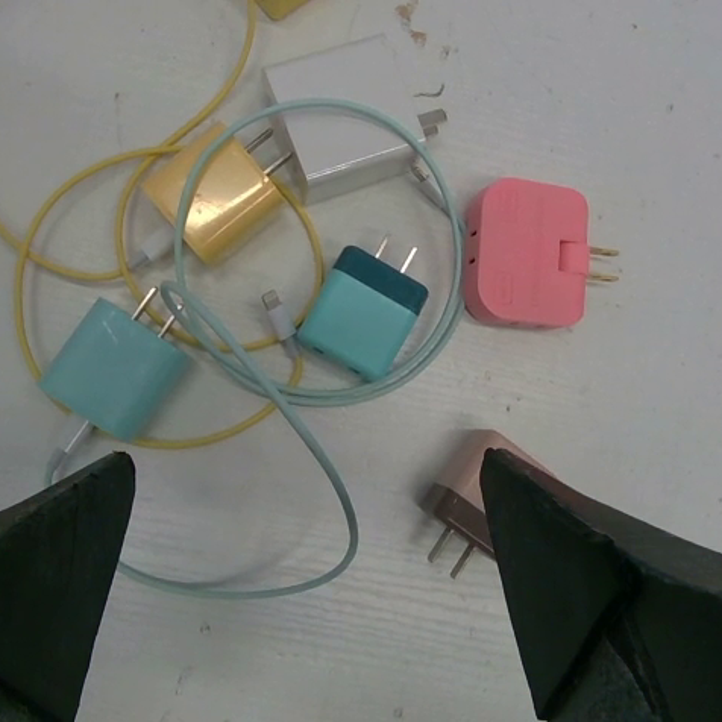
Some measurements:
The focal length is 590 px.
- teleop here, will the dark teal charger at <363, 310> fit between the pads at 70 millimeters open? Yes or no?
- Yes
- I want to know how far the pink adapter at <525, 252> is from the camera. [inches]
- 10.3 inches
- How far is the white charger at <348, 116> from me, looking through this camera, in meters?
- 0.243 meters
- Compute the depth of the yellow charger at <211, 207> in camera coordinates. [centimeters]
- 23.1 centimeters
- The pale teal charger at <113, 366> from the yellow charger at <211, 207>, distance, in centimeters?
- 7.2 centimeters
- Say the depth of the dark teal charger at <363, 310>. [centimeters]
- 24.0 centimeters
